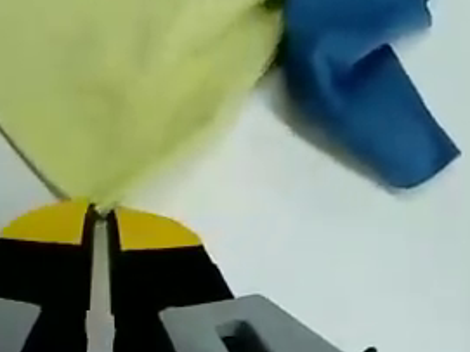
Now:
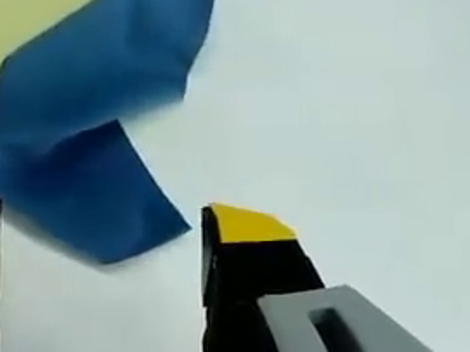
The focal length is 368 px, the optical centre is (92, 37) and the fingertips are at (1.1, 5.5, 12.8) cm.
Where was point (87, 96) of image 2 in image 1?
[375, 14]
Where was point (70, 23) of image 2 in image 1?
out of view
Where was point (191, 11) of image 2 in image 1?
out of view
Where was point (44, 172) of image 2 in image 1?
[342, 87]
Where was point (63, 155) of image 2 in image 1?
[357, 71]
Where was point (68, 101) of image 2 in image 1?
[360, 17]
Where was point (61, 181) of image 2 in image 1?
[354, 97]
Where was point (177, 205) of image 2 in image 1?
[447, 131]
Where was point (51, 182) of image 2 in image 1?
[347, 98]
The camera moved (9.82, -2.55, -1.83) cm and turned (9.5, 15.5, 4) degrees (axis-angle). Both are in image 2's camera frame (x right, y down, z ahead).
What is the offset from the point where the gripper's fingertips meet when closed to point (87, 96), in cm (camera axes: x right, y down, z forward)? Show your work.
Match in image 1: (375, 14)
Lens distortion: too large to triangulate
Depth by eye ≈ 19.6 cm
Right of the camera = (x − centre x) × depth ÷ focal length = (87 − 92) × 19.6 ÷ 368 = -0.3 cm
Down from the camera = (y − centre y) × depth ÷ focal length = (96 − 37) × 19.6 ÷ 368 = 3.1 cm
From the fingertips = (right, down, depth) − fingertips = (-0.3, 3.1, 19.6) − (1.1, 5.5, 12.8) = (-1.4, -2.4, 6.8) cm
Between the fingers? no
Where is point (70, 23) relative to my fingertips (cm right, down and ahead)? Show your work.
Match in image 1: out of view, so can't triangulate
Depth by eye ≈ 22.6 cm
Right of the camera = (x − centre x) × depth ÷ focal length = (70 − 92) × 22.6 ÷ 368 = -1.4 cm
Down from the camera = (y − centre y) × depth ÷ focal length = (23 − 37) × 22.6 ÷ 368 = -0.9 cm
From the fingertips = (right, down, depth) − fingertips = (-1.4, -0.9, 22.6) − (1.1, 5.5, 12.8) = (-2.5, -6.4, 9.8) cm
Between the fingers? no
